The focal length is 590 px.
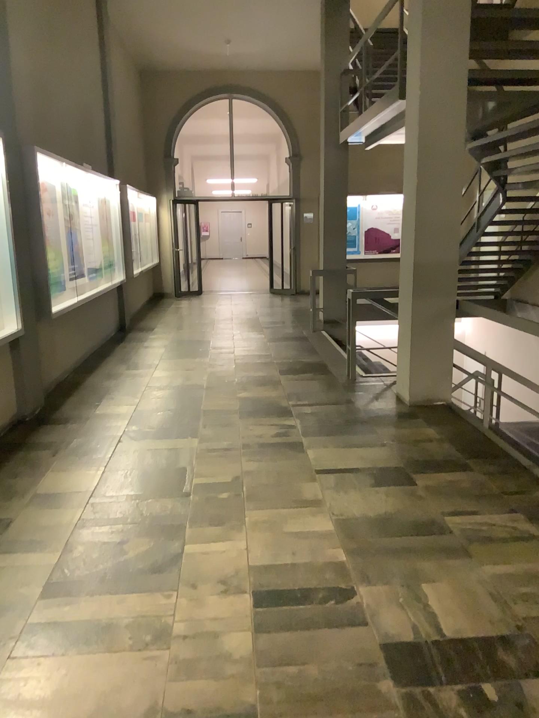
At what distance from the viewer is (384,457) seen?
3938 millimetres

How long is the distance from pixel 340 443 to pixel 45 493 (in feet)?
6.43

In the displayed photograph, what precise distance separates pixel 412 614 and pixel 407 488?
3.93ft

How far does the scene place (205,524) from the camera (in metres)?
3.07

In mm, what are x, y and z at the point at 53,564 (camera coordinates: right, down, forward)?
(-986, 976, 2727)

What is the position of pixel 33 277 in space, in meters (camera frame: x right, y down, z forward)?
(-1.85, -0.58, 4.68)

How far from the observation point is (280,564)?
8.85ft

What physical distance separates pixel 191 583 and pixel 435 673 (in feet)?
3.46

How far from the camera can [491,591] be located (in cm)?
246

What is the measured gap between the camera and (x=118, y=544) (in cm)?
288

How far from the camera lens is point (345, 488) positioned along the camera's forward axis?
3488 millimetres

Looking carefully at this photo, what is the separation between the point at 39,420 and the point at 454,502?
3.26 metres

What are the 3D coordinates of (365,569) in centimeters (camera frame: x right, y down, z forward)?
(43, 97, 264)

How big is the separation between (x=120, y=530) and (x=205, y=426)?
1.63m

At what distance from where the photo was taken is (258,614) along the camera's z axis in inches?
92.2

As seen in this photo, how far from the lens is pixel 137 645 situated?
7.18ft

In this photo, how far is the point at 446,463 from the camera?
383 cm

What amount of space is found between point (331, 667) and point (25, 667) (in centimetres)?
107
